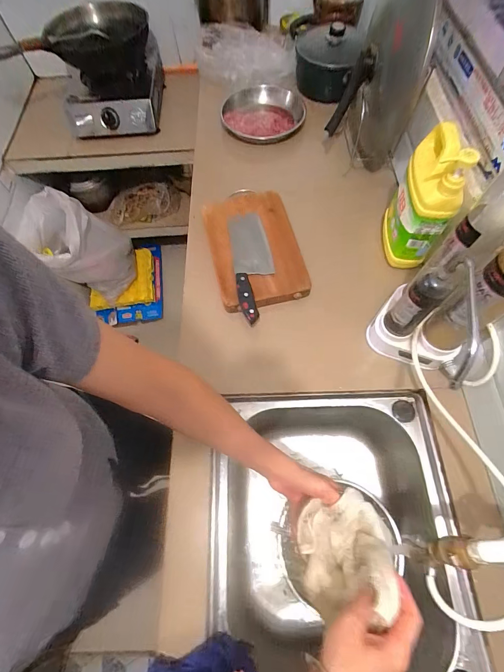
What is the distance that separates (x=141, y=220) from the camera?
1386 millimetres

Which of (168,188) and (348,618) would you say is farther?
(168,188)

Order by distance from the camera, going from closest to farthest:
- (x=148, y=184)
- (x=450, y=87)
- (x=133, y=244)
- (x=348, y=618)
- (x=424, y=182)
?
(x=348, y=618), (x=424, y=182), (x=450, y=87), (x=148, y=184), (x=133, y=244)

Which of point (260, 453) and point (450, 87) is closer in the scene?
point (260, 453)

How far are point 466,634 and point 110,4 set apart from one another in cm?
178.3

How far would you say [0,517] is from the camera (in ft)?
0.634

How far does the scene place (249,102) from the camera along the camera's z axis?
3.042 ft

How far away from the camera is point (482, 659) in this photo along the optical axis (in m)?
0.425

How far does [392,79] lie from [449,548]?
0.755 meters

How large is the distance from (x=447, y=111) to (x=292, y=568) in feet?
3.005

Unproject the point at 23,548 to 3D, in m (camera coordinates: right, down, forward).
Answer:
(-0.151, 0.140, 0.208)

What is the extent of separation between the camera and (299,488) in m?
0.470

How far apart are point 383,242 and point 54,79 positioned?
4.714ft

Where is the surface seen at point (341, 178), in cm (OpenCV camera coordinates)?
(23.4, -41.1, 82.6)

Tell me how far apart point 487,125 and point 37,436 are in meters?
0.721

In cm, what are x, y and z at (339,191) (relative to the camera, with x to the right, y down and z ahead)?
(24.0, -39.5, 86.4)

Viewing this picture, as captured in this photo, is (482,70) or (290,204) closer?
(482,70)

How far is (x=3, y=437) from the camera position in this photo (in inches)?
7.75

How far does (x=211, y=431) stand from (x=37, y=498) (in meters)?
0.244

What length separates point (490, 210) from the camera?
365 millimetres

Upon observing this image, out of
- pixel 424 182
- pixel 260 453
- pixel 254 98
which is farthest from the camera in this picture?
pixel 254 98

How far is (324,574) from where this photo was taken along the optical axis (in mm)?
415

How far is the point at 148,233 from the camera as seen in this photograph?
56.19 inches
